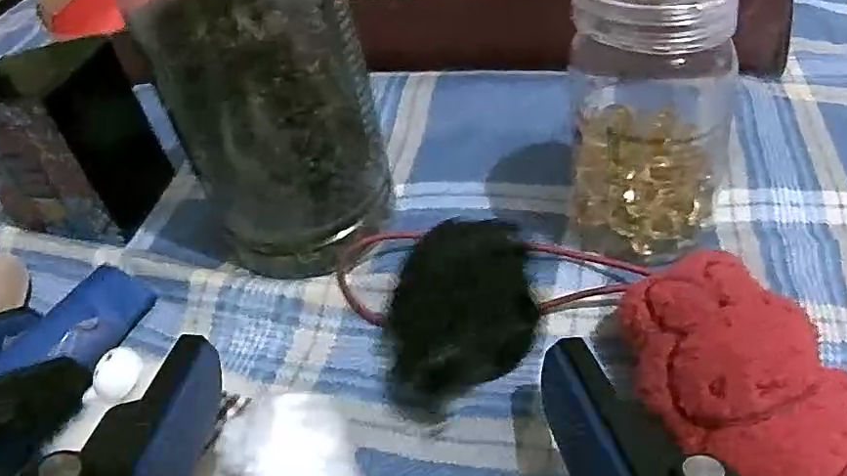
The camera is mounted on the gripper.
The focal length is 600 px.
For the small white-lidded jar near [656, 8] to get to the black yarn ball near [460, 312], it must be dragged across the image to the left.
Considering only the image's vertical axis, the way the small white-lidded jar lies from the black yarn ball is up.
